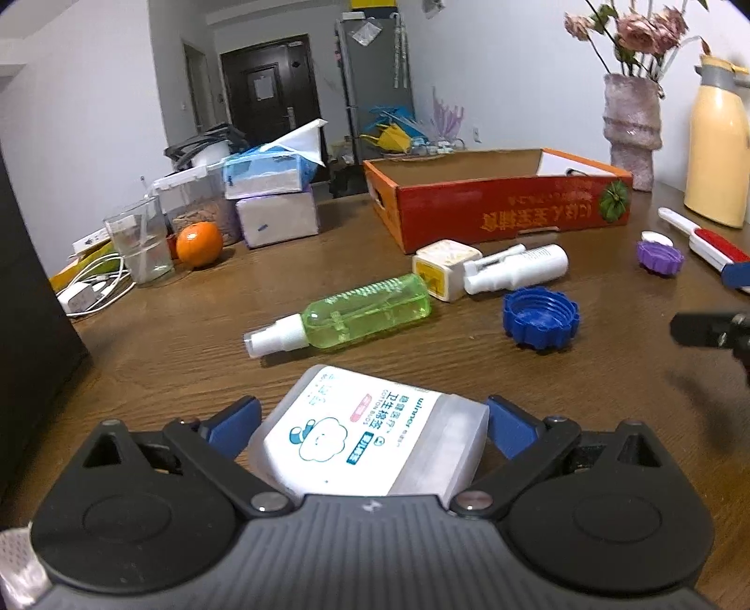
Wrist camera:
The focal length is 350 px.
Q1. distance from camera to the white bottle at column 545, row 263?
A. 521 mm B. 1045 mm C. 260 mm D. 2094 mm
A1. C.

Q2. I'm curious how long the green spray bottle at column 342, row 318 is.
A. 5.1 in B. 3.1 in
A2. A.

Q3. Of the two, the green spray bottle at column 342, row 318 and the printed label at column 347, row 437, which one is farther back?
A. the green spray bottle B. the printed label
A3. A.

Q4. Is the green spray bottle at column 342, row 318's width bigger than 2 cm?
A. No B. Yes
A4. B.

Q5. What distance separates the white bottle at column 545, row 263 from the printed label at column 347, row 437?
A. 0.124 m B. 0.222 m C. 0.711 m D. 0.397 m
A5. B.

